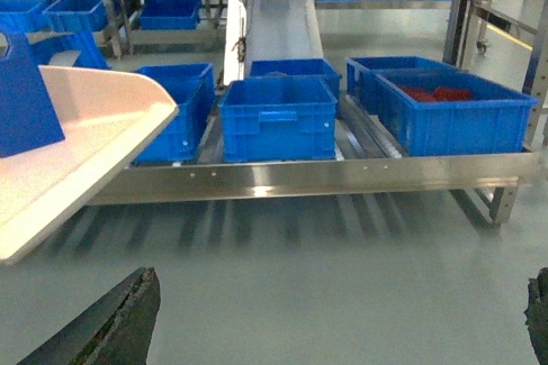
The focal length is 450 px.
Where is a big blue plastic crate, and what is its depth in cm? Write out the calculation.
Pixel: (277, 118)
Endpoints: (222, 120), (334, 116)
Size in pixels = sqrt((334 - 222)^2 + (120 - 116)^2) = 112 px
True size ≈ 30.7 cm
Distance = focal length * true size / size in pixels = 450 * 30.7 / 112 = 123.3 cm
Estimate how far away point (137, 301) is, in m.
0.087
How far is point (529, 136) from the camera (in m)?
1.405
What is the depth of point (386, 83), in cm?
146.1
